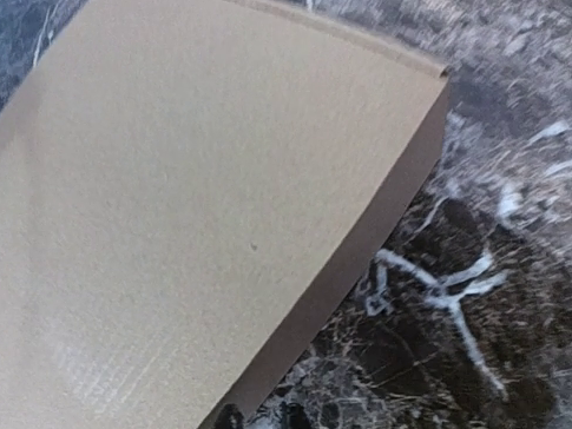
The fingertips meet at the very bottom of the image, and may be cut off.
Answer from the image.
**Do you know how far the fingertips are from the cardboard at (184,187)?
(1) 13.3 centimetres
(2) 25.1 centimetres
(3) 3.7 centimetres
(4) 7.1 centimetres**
4

